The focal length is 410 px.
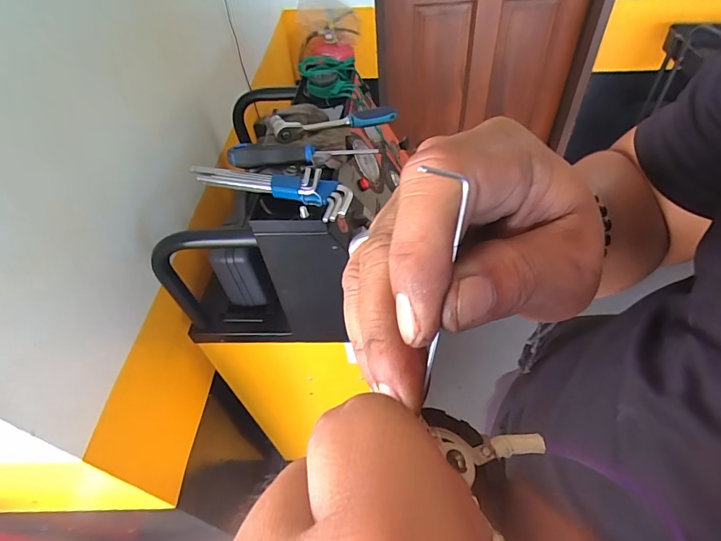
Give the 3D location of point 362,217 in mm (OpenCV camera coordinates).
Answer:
(3, -72, 557)

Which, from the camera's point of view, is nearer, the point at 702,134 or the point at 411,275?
the point at 411,275

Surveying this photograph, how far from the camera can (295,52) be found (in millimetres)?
1417

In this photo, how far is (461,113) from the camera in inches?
69.63

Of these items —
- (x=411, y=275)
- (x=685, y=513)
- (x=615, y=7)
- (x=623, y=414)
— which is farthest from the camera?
(x=615, y=7)

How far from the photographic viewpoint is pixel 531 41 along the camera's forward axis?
1.540 metres

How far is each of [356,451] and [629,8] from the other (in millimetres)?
1830

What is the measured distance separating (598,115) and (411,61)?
29.73 inches

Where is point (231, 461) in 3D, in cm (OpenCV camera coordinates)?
(-35.1, 52.0, 113.6)

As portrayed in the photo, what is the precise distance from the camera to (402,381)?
10.9cm

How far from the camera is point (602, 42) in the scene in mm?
1407

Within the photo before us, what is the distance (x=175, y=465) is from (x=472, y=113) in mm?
1689

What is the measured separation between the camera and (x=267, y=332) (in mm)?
658

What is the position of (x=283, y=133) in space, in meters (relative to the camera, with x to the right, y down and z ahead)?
(-0.104, -0.186, 0.560)

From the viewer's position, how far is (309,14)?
130.1cm

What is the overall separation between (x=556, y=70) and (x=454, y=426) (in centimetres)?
193.4

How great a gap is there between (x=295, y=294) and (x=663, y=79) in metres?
1.591

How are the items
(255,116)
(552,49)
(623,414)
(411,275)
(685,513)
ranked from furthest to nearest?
(552,49) > (255,116) > (623,414) > (685,513) > (411,275)

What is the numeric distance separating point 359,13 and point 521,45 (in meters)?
0.688

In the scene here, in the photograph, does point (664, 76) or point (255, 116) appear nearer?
point (255, 116)

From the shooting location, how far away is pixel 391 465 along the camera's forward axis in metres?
0.066

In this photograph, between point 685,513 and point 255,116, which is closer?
point 685,513

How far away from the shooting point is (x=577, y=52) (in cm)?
152.9
